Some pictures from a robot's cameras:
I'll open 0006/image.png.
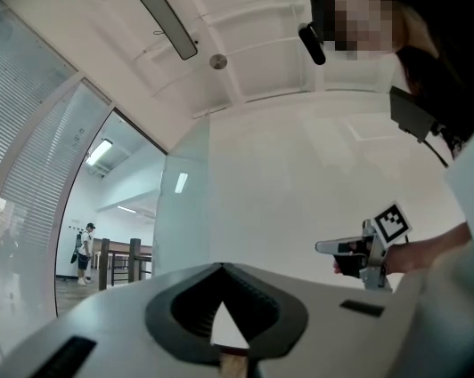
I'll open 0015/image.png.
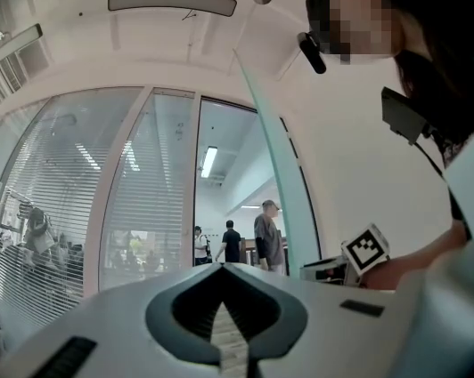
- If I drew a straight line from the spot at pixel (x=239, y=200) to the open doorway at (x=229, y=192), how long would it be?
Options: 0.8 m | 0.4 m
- 0.8 m
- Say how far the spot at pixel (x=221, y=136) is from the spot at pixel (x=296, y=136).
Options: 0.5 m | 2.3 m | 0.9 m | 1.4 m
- 2.3 m
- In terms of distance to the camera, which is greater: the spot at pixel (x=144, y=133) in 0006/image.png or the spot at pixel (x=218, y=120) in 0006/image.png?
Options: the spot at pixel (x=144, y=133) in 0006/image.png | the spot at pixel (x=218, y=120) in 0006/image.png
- the spot at pixel (x=218, y=120) in 0006/image.png
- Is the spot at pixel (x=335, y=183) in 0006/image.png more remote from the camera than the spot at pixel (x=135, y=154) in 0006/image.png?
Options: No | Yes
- No
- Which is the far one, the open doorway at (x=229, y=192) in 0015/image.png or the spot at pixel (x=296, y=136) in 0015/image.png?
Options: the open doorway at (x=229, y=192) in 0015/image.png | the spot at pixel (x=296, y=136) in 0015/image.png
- the open doorway at (x=229, y=192) in 0015/image.png
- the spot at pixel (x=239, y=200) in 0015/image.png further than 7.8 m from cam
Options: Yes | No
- No
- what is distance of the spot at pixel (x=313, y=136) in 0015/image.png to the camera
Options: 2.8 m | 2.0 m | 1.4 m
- 1.4 m
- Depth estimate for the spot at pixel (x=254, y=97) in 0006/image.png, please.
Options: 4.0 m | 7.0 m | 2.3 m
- 2.3 m
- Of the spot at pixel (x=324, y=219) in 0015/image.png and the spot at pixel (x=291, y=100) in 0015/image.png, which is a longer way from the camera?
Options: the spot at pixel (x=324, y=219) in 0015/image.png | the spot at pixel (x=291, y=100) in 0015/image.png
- the spot at pixel (x=291, y=100) in 0015/image.png
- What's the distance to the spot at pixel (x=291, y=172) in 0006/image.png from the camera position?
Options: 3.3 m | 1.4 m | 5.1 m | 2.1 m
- 1.4 m
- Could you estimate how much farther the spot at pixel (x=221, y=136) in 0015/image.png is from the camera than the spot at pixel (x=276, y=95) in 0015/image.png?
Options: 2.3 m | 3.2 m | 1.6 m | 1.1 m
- 1.6 m
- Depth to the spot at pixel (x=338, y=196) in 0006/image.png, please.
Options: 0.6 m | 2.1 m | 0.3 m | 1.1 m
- 1.1 m
